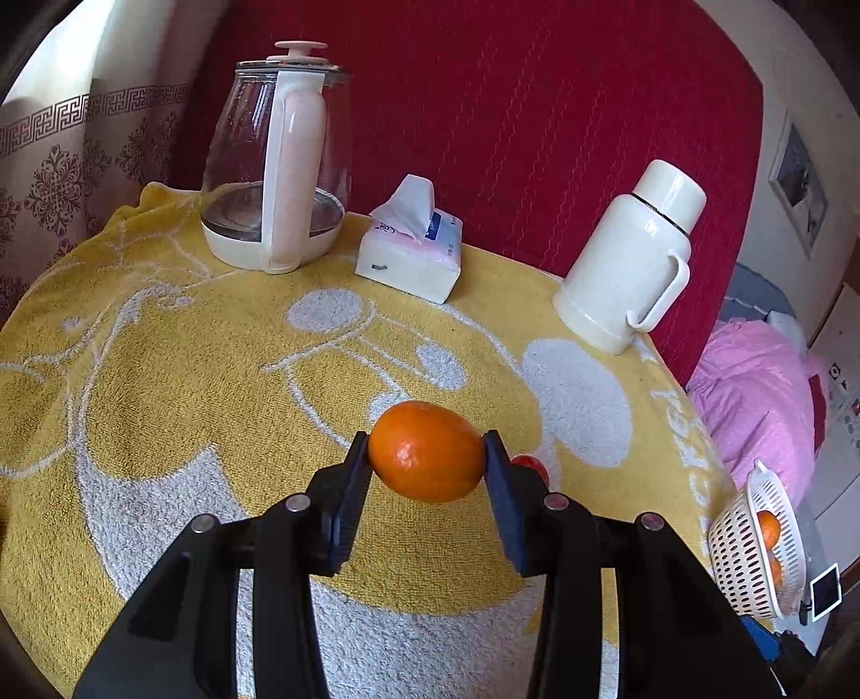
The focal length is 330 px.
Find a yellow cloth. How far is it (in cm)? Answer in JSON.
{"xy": [168, 384], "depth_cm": 15.3}
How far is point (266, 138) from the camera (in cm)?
19.1
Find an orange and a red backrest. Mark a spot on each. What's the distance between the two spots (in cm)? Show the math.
Orange: at (425, 452), depth ~ 10.1 cm
Red backrest: at (532, 112), depth ~ 57.7 cm
Gap in the image plane ~ 63.1 cm
Depth gap = 57.7 - 10.1 = 47.6 cm
Straight-line distance = sqrt(gap in the image plane**2 + depth gap**2) = sqrt(63.1**2 + 47.6**2) = 79.0 cm
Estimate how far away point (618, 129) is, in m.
0.595
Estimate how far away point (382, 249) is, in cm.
28.2
